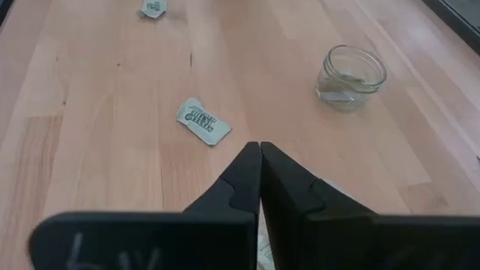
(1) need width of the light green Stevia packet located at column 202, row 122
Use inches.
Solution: 1.1in
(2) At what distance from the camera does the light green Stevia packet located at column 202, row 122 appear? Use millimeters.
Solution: 301mm
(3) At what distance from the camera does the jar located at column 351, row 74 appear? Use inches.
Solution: 13.1in
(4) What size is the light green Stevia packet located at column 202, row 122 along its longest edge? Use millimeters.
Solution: 59mm
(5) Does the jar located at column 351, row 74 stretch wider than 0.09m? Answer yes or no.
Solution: no
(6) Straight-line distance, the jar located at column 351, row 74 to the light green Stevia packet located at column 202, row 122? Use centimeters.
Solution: 18.4cm
